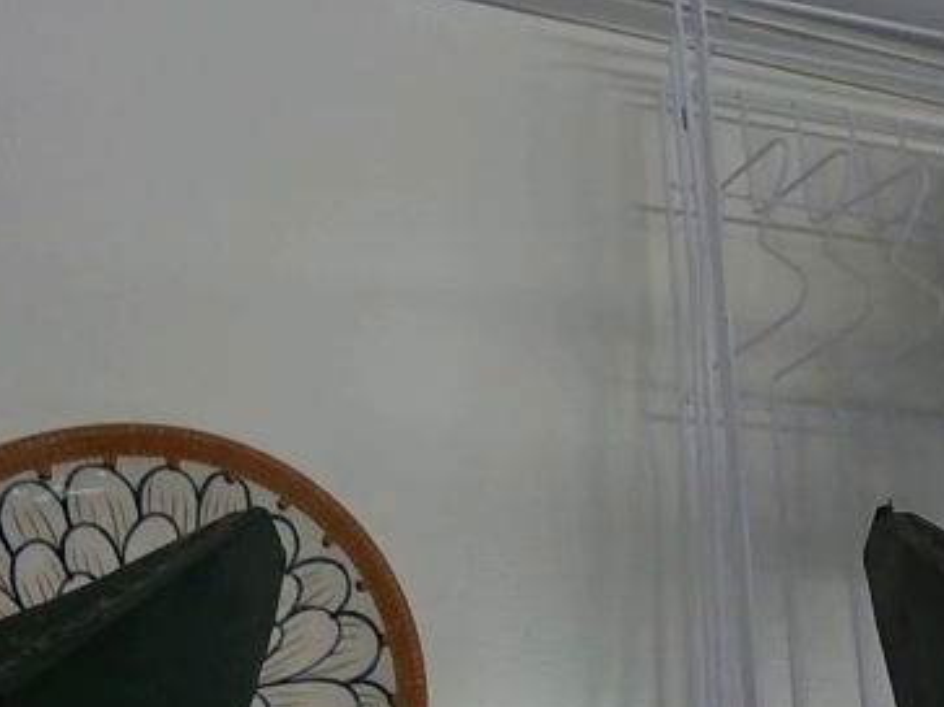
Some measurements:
If the gripper moves 200 millimetres in the direction it points, is it still short of the flat plate at (58, 539), or not?
Nope
Operator check: the flat plate at (58, 539) left or right of TCP?
Left
